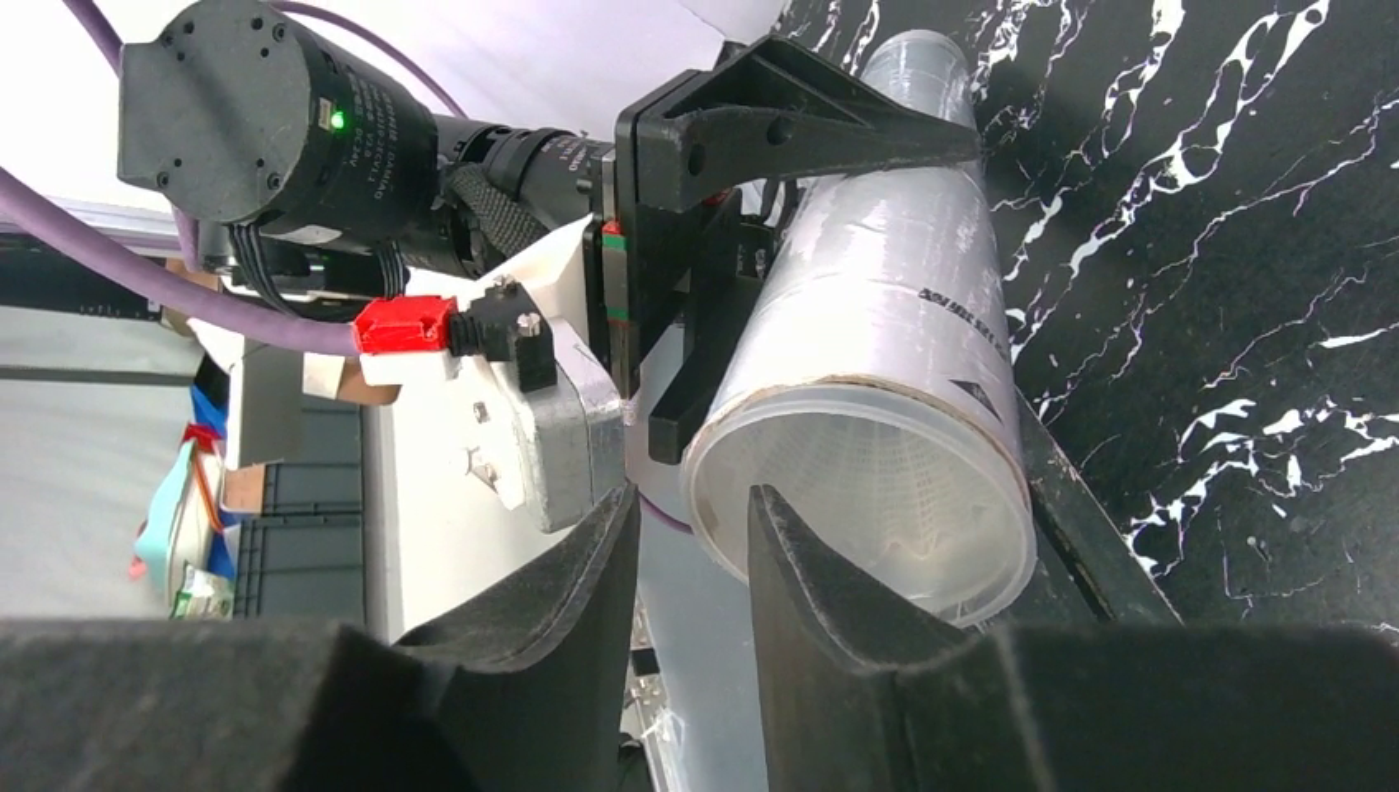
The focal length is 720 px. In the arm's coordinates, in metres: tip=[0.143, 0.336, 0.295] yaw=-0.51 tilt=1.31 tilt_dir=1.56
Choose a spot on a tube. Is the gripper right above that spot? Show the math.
Tube: pixel (862, 413)
Spot straight below the gripper: (1310, 504)
Error right in the image ≈ 0.038 m (as if seen from straight overhead; perspective puts the point's pixel left of the landing spot)
Error up in the image ≈ 0.014 m
Image right, in the arm's axes = (cos(yaw), sin(yaw)) = (cos(-0.51), sin(-0.51)) = (0.873, -0.488)
Image up, in the arm's axes = (-sin(yaw), cos(yaw)) = (0.488, 0.873)
Move = error right · image right + error up · image up = 0.038 · (0.873, -0.488) + 0.014 · (0.488, 0.873) = (0.040, -0.006) m
Goal = tip + move = (0.143, 0.336) + (0.040, -0.006) = (0.183, 0.330) m
Distance to move = √(0.040² + (-0.006)²) = 0.040 m
Lined up (within 0.02 m)? 0.040 ≥ 0.02, so no
